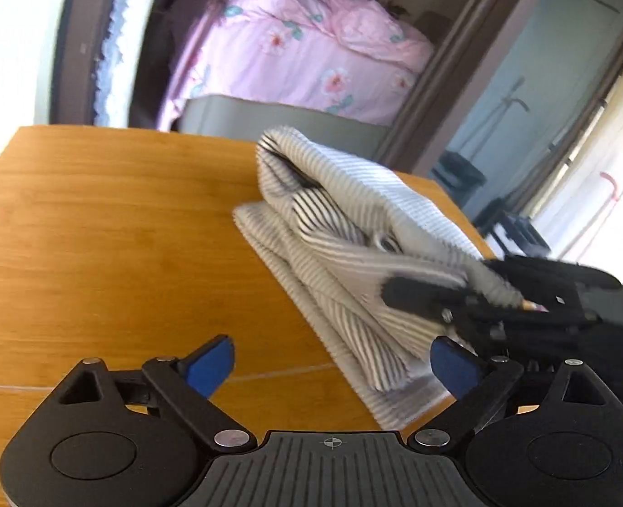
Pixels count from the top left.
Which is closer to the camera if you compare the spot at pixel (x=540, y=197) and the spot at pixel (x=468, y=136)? spot at pixel (x=540, y=197)
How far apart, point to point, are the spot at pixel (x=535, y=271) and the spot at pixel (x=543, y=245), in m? 1.097
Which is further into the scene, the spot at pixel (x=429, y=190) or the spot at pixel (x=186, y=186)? spot at pixel (x=429, y=190)
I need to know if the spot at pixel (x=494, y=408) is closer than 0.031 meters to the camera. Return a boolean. false
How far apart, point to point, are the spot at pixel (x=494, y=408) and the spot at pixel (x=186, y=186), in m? 0.269
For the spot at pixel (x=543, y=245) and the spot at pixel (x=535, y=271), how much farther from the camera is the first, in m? 0.844
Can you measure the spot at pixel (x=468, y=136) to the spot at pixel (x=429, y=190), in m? 1.205
